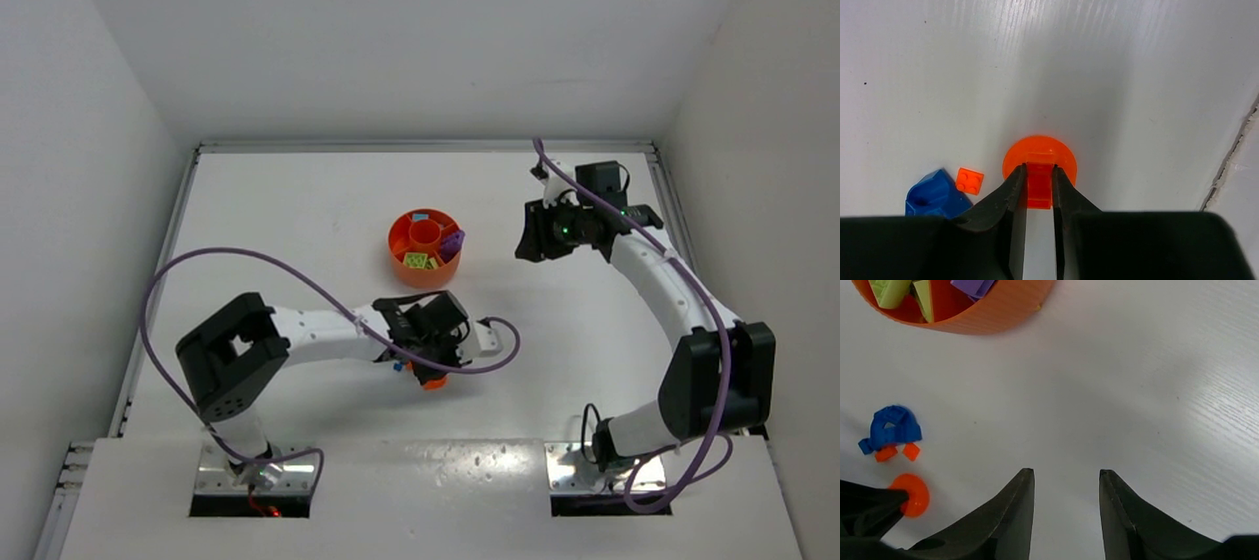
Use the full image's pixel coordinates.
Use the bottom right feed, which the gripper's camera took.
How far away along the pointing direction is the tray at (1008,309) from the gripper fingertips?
146 millimeters.
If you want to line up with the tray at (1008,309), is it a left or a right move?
Left.
